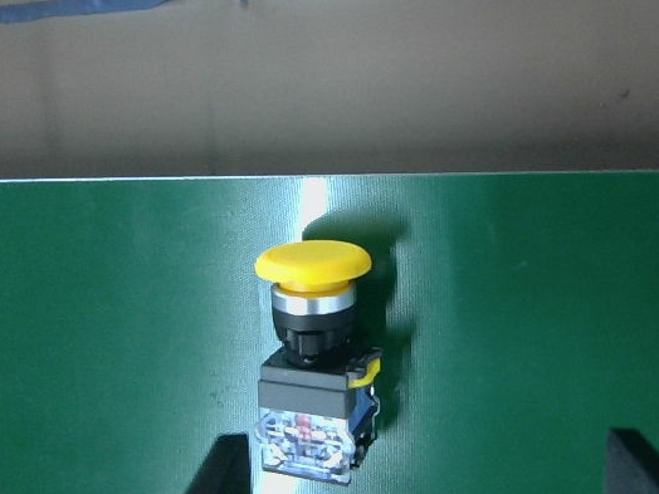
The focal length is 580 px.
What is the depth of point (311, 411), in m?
0.196
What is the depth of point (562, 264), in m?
0.197
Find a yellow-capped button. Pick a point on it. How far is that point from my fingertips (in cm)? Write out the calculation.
Where the fingertips would meet: pixel (424, 444), depth ≈ 16.0 cm
Yellow-capped button: pixel (310, 265), depth ≈ 19.2 cm
Ahead = object depth - fingertip depth = 19.2 - 16.0 = 3.2 cm
Right of the fingertips ≈ -3.5 cm
Down from the fingertips ≈ -4.7 cm
Straight-line distance = sqrt(ahead^2 + right^2 + down^2) = sqrt(3.2^2 + (-3.5)^2 + (-4.7)^2) = 6.7 cm
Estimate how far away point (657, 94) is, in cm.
24.5
